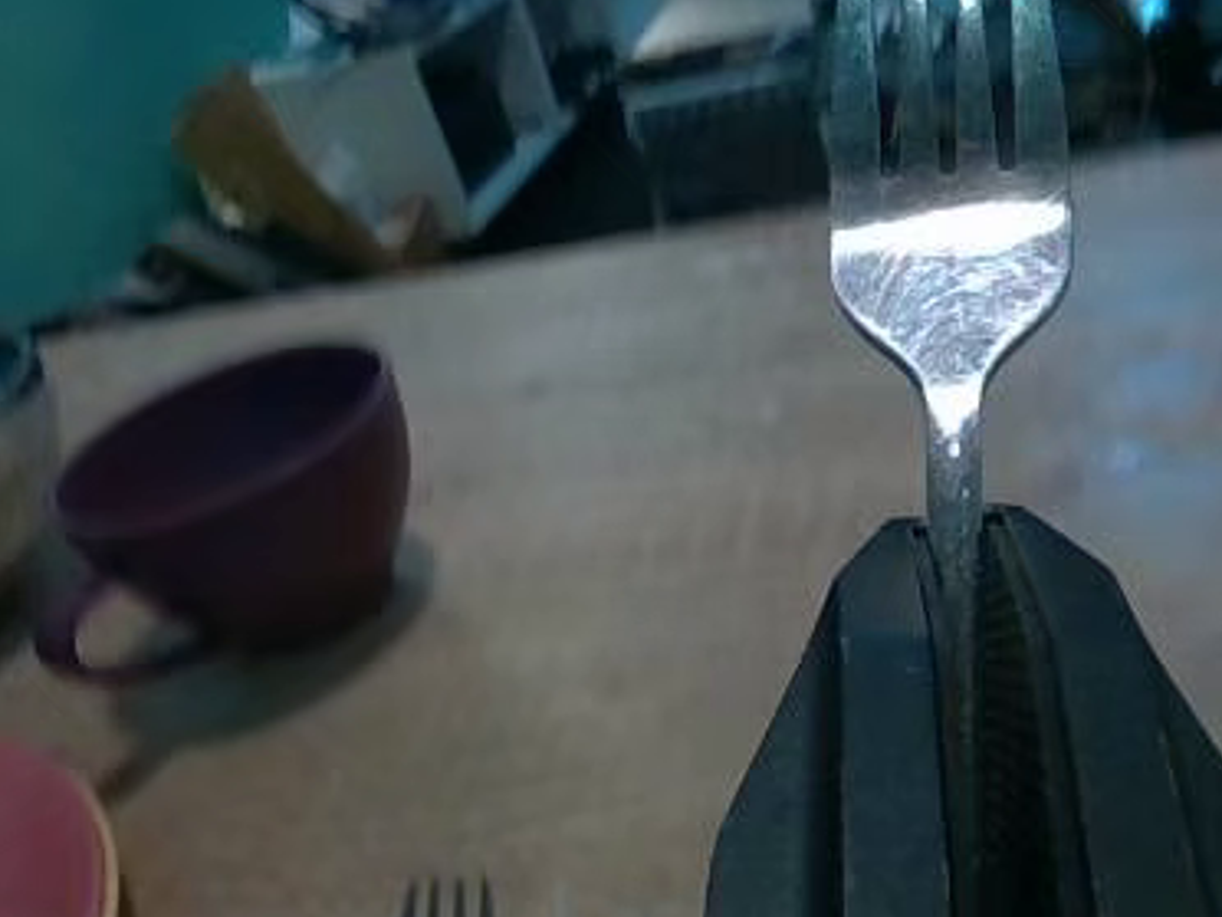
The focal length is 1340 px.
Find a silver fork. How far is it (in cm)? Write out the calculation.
Pixel: (950, 235)
Opposite edges: (831, 276), (1067, 266)
Span in pixels = sqrt((1067 - 831)^2 + (276 - 266)^2) = 236 px
Actual span: about 2.3 cm
Depth = focal length * actual span / span in pixels = 1340 * 2.3 / 236 = 13.1 cm
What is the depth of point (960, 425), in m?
0.12
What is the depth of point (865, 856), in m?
0.07
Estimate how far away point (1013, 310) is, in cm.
12.4
